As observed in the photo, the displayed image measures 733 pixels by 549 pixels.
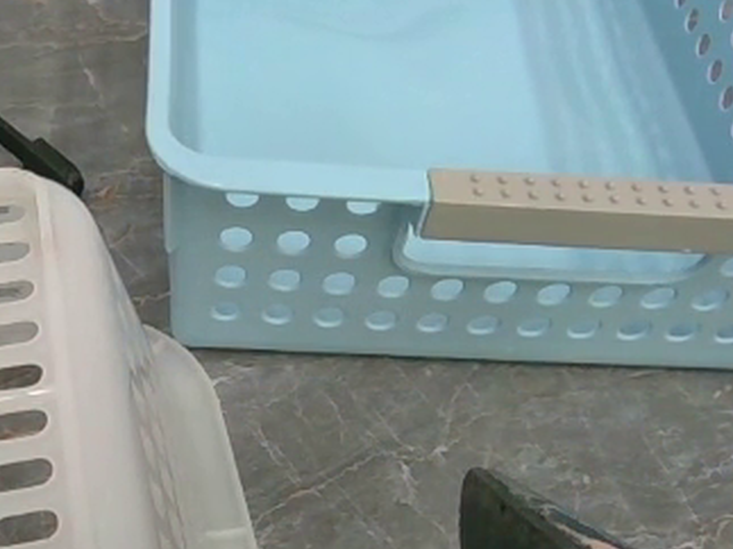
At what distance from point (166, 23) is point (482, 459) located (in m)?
0.147

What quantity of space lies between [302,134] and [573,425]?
0.456 feet

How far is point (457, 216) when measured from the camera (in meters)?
0.234

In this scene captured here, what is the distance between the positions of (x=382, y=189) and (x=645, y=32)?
0.238 metres

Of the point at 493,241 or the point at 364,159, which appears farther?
the point at 364,159

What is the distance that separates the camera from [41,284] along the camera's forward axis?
16.8cm

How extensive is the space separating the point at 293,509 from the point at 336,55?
7.74 inches

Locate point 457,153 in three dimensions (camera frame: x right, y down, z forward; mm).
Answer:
(30, -42, 367)

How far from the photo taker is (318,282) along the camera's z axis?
265 millimetres

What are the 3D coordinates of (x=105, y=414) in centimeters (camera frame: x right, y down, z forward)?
(-4.2, 2.2, 15.3)

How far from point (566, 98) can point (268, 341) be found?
17.1 cm

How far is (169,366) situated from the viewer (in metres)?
0.282

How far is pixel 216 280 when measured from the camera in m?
0.262

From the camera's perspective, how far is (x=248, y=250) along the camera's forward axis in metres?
0.252

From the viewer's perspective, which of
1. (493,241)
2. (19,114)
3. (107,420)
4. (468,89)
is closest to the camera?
(107,420)

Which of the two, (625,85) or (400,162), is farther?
(625,85)

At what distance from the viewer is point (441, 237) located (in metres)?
0.240

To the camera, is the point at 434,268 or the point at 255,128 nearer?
the point at 434,268

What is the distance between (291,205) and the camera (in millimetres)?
238

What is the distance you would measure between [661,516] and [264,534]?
11.1 cm

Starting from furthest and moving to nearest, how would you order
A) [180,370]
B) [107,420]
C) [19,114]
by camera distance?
1. [19,114]
2. [180,370]
3. [107,420]

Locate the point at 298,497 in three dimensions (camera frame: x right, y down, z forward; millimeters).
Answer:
(-19, 61, 265)

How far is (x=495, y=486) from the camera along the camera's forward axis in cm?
14.0
